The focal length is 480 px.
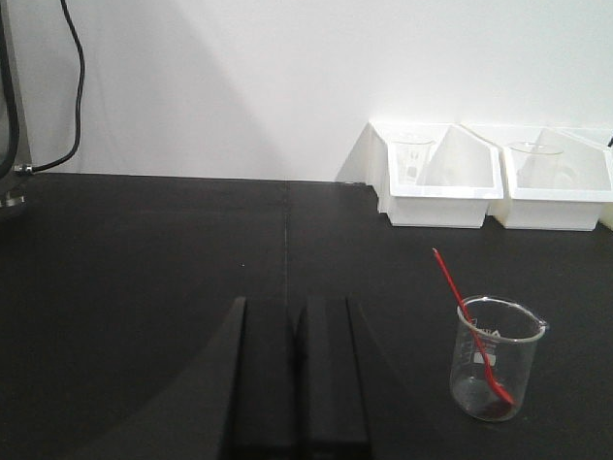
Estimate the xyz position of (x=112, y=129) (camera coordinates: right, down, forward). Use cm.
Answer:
(-32.8, -17.0, 79.7)

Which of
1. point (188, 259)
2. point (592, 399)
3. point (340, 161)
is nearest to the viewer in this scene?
point (592, 399)

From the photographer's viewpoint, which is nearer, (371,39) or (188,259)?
(188,259)

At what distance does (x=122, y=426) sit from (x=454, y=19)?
32.19 inches

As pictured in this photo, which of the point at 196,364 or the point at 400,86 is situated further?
the point at 400,86

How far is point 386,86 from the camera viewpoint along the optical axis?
2.602 ft

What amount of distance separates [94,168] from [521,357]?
0.736m

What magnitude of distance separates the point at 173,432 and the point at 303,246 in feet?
1.731

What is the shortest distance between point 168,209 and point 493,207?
47.1 cm

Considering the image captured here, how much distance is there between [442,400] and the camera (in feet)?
1.196

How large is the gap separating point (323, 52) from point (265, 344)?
29.09 inches

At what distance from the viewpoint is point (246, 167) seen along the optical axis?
0.835 metres

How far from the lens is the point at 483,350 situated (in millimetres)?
332

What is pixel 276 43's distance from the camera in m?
0.758

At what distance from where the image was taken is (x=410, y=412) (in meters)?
0.078

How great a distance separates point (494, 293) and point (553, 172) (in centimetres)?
33.9

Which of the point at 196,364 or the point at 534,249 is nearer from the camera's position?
the point at 196,364

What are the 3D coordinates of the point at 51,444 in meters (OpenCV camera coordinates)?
(-0.162, 0.136, 0.308)

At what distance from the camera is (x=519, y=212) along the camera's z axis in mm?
665

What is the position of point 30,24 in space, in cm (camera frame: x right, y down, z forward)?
(-43.0, -32.0, 72.8)

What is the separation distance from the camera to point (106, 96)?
77.6 cm

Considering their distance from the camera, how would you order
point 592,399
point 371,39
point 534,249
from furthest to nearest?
point 371,39 > point 534,249 > point 592,399

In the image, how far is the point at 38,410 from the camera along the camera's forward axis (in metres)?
0.335
